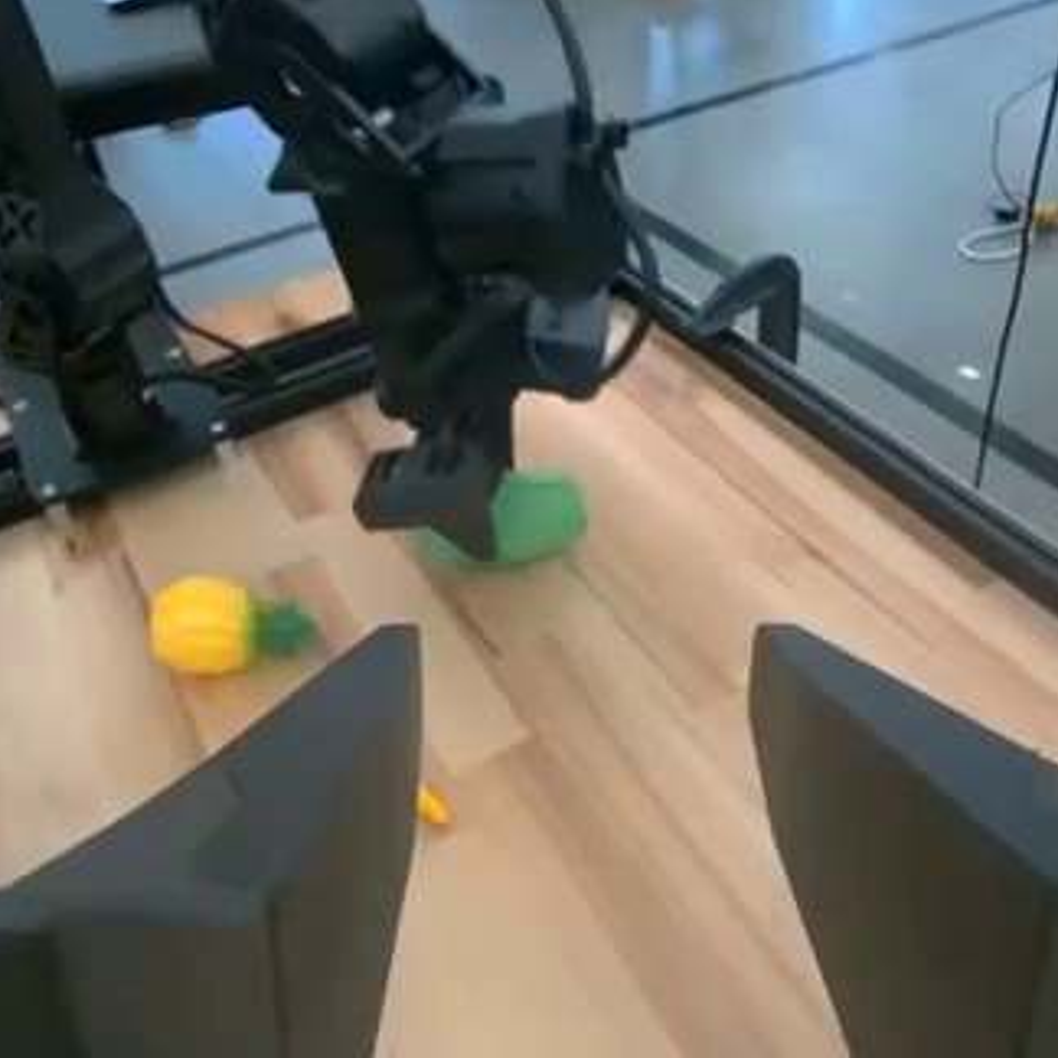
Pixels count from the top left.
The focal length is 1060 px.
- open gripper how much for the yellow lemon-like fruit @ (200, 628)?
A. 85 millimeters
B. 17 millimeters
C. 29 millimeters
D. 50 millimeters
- D.
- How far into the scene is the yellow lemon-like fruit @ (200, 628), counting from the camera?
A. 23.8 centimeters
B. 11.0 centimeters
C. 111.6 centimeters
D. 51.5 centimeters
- D.
